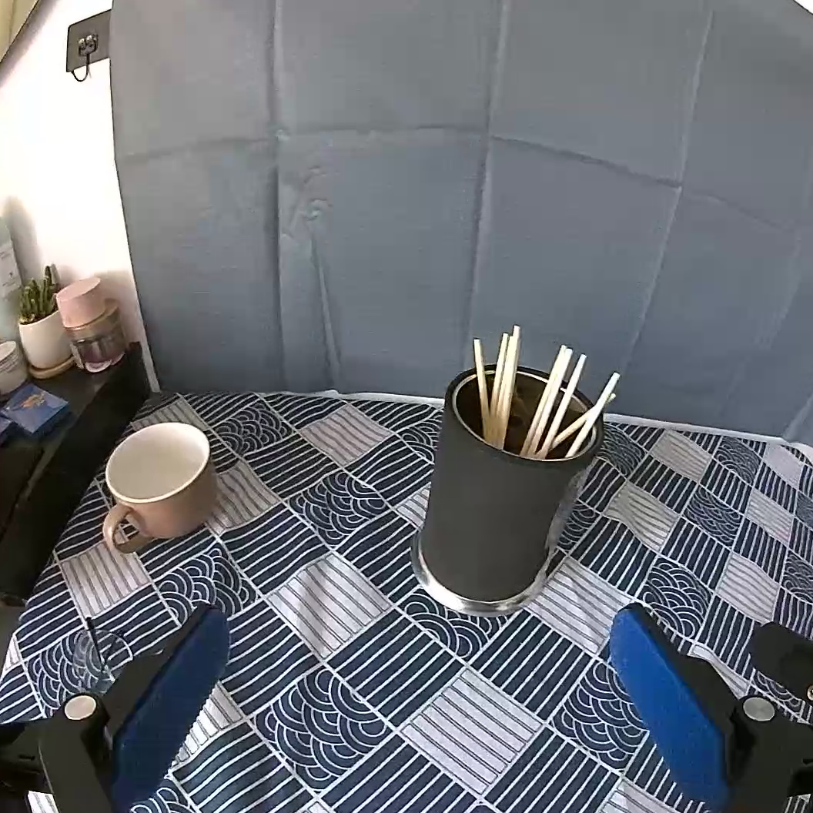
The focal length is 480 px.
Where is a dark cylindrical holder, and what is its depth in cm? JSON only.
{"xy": [497, 506], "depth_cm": 29.6}
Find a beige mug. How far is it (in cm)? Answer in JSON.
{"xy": [159, 476], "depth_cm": 39.7}
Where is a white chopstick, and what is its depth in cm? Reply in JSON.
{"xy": [574, 378], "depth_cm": 32.2}
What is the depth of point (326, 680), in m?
0.32
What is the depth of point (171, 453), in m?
0.40
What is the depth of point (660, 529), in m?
0.46
